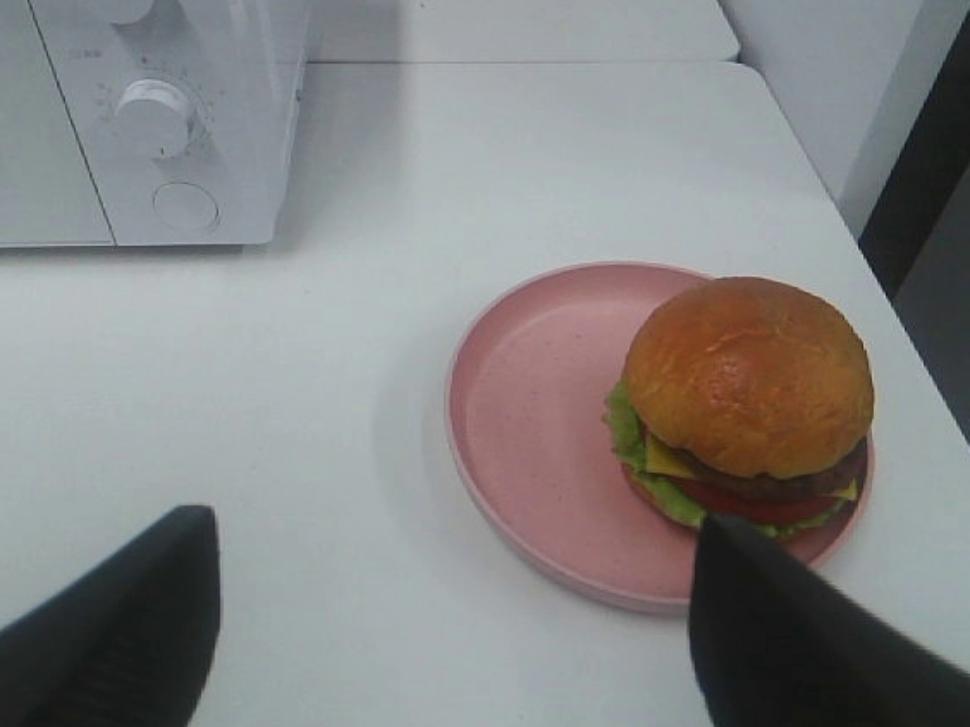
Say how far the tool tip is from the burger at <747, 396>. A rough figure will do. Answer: Approximately 10 inches.
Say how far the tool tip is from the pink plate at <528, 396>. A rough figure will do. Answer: Approximately 13 inches.
